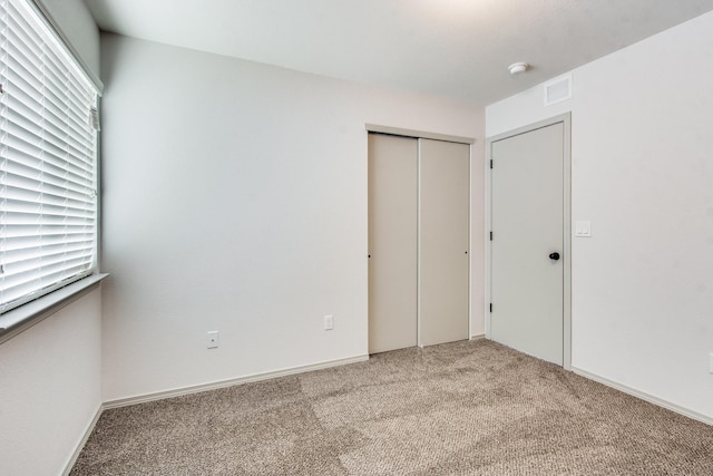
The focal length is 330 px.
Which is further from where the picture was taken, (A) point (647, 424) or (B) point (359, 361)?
(B) point (359, 361)

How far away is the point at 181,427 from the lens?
6.46 feet

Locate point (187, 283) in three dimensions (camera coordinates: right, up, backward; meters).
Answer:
(-1.22, -0.33, -2.37)

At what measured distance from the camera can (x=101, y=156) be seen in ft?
7.07

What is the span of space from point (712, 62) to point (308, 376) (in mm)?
3413

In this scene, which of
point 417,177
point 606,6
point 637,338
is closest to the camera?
point 606,6

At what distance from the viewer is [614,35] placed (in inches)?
87.0

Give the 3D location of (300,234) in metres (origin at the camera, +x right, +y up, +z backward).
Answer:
(-0.46, 0.03, -2.71)

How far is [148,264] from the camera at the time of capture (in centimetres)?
227

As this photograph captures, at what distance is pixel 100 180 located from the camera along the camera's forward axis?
215 centimetres

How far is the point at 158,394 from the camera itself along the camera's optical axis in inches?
90.0

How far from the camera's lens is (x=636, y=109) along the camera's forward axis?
2324mm

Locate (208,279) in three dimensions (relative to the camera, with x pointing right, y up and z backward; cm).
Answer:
(-109, -30, -242)

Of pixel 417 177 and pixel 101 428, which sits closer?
pixel 101 428

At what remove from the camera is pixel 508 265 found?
3.32m

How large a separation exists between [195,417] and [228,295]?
808 mm

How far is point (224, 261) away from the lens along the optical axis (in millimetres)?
2467

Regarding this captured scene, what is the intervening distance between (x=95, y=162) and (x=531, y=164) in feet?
11.3

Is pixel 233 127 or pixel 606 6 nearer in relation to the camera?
pixel 606 6

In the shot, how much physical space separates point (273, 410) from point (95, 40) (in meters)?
2.60

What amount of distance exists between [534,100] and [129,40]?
10.8 feet

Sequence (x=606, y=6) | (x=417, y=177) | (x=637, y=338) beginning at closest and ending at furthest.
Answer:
(x=606, y=6) → (x=637, y=338) → (x=417, y=177)

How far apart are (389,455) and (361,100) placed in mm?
2666
